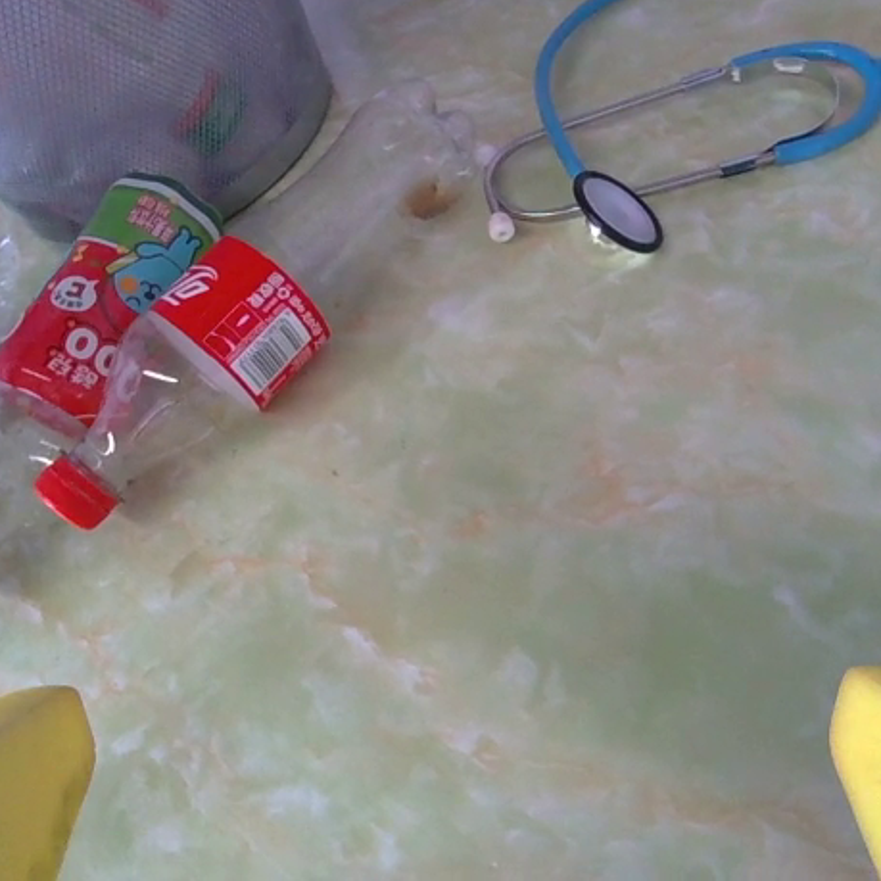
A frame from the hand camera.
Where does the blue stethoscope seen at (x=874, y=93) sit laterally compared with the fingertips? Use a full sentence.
The off-center distance of the blue stethoscope seen at (x=874, y=93) from the gripper centerline is 18.5 cm to the right.

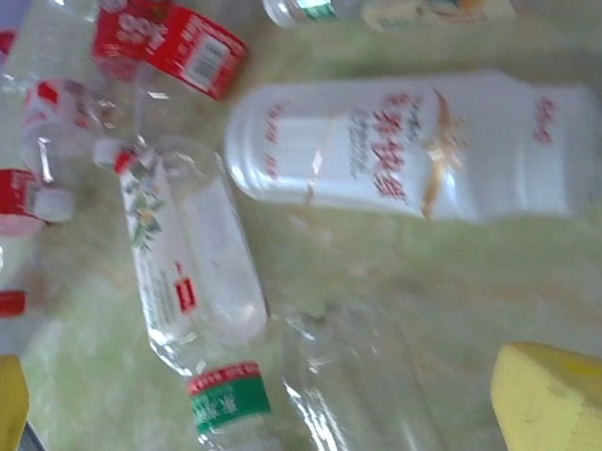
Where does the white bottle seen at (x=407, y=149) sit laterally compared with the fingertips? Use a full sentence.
The off-center distance of the white bottle seen at (x=407, y=149) from the gripper centerline is 6.5 cm to the right.

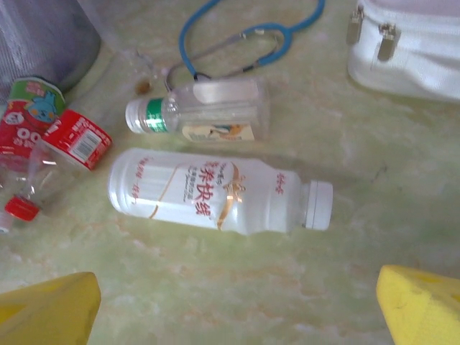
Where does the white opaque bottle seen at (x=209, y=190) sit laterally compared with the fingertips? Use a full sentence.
The off-center distance of the white opaque bottle seen at (x=209, y=190) from the gripper centerline is 2.0 cm to the left.

